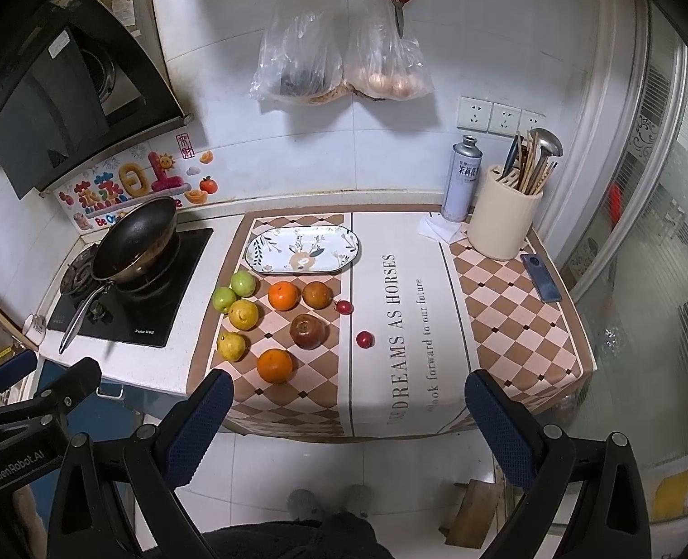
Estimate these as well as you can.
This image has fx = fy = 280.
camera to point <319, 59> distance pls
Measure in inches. Roughly 16.6 inches
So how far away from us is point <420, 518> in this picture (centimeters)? Roughly 80.2 centimeters
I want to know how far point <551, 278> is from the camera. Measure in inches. Roughly 22.8 inches
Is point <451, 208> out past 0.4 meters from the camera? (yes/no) Yes
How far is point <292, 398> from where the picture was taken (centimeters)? Roughly 46.2 centimeters
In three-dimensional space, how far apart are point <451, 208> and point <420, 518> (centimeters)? Roughly 117.6 centimeters
